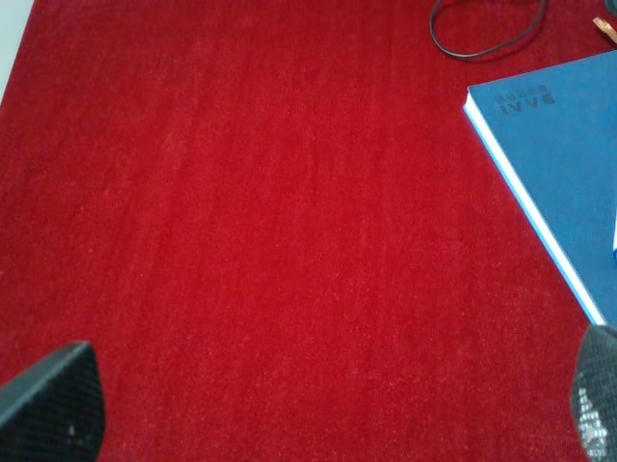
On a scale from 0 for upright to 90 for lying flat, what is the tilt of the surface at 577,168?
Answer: 89°
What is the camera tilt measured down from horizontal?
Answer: 60°
